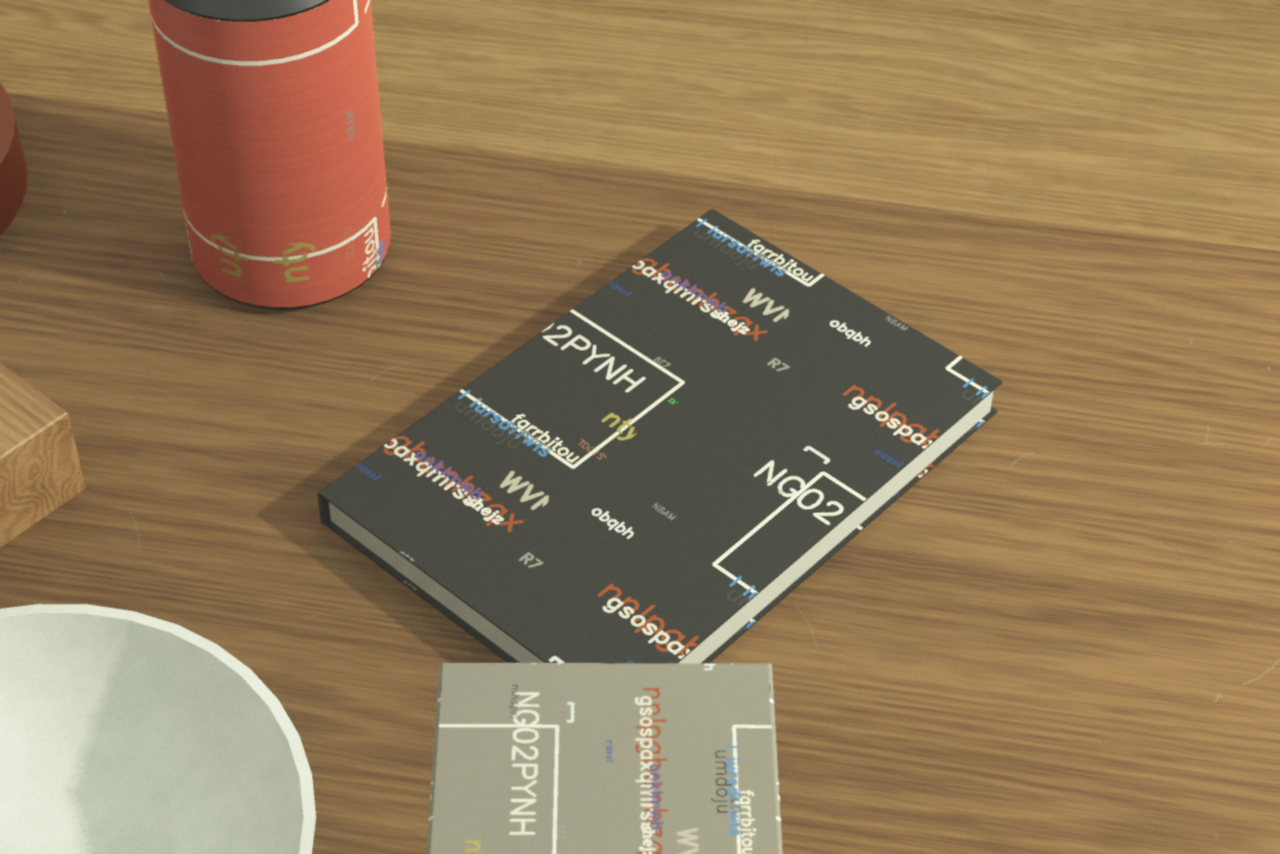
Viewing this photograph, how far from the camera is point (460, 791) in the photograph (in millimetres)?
440

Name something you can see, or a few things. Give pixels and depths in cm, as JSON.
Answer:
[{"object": "book", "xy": [661, 457], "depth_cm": 70.3}]

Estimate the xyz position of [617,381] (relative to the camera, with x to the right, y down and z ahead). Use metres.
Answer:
(-0.007, -0.014, 0.726)

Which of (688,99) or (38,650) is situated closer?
(38,650)

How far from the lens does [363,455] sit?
0.722 meters

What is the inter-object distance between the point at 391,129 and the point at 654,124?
0.245 meters

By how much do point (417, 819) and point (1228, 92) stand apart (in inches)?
70.11

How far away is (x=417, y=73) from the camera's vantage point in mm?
2251

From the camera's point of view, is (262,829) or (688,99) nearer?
(262,829)

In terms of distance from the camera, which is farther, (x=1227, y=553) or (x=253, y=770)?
(x=1227, y=553)

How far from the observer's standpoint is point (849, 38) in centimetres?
229.7

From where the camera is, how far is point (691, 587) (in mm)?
668

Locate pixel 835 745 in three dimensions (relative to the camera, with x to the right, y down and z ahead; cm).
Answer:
(5.4, 8.7, 64.7)

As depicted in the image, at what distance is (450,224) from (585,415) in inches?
4.52

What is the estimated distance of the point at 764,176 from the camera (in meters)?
2.150

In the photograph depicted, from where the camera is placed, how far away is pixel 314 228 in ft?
2.428

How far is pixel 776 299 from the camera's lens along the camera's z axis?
0.752 metres
